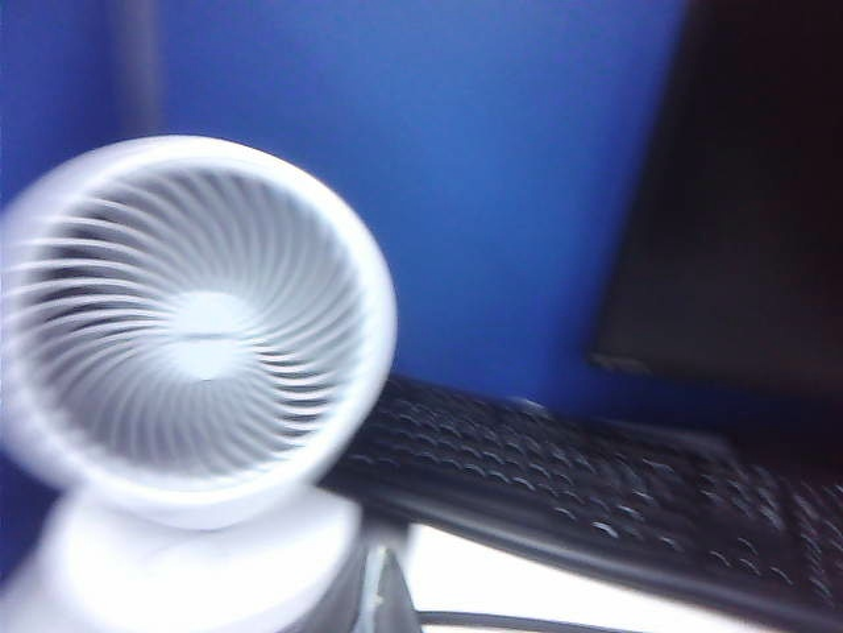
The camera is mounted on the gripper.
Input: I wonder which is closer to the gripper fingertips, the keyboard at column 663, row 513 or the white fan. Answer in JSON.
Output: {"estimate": "white fan"}
